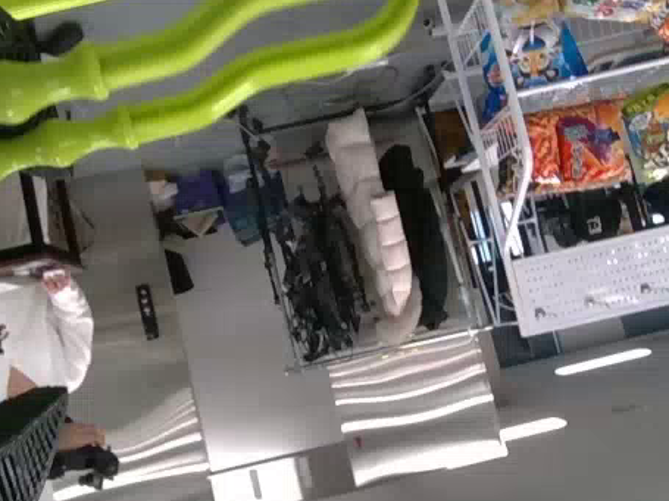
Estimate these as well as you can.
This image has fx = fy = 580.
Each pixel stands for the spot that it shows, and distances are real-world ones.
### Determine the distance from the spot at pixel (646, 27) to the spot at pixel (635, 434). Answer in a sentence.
The straight-line distance between the spot at pixel (646, 27) and the spot at pixel (635, 434) is 368 cm.

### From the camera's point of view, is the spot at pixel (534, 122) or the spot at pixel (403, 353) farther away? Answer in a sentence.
Out of the spot at pixel (403, 353) and the spot at pixel (534, 122), the one further from the camera is the spot at pixel (403, 353).

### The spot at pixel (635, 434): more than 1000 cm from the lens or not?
No.

